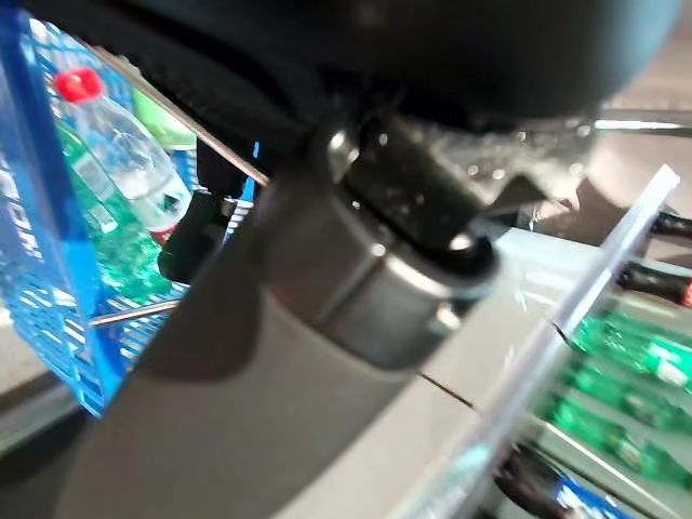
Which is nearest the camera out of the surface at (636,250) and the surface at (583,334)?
surface at (583,334)
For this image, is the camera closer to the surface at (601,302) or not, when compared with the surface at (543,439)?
yes
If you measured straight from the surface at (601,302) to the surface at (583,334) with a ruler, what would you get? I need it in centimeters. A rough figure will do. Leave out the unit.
6
